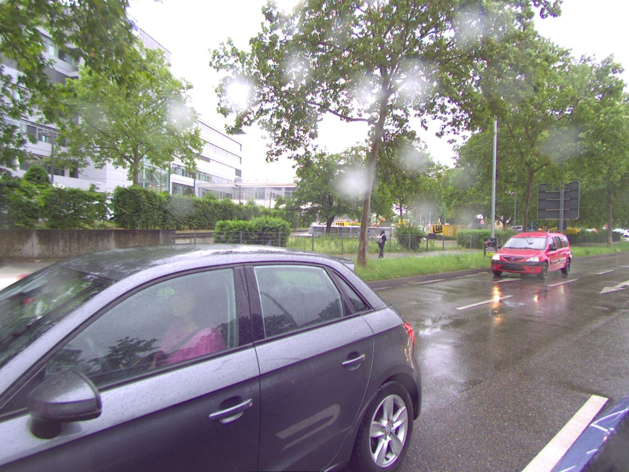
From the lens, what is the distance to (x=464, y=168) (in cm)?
2600

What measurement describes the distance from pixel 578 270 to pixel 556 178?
1352cm

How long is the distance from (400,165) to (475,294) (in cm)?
724

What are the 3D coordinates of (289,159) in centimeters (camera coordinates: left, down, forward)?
(97, -285, 1494)

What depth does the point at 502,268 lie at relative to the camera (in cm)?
1451

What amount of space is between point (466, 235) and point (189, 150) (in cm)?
2688

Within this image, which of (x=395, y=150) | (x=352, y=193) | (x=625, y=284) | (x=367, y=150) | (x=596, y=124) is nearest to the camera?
(x=625, y=284)

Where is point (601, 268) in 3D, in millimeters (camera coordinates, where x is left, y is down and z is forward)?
(-12513, 1363, 17949)

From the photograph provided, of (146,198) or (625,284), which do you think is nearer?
(625,284)

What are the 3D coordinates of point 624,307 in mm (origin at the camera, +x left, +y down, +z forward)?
(-6320, 1414, 8440)

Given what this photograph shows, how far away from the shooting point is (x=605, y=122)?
1987 cm

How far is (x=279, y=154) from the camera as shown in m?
14.3

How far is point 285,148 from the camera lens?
13.1m

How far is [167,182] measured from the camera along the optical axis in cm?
6497

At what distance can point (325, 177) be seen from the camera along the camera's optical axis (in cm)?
3435

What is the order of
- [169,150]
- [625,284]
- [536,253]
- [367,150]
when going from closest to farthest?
[625,284] → [536,253] → [367,150] → [169,150]

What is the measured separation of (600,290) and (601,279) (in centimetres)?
290

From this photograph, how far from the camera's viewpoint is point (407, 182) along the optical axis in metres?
16.3

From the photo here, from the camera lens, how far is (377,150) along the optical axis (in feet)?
56.1

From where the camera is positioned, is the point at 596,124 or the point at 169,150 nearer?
the point at 596,124

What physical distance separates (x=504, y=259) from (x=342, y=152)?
24313 millimetres

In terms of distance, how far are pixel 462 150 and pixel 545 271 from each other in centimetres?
1277

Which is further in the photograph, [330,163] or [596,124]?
[330,163]
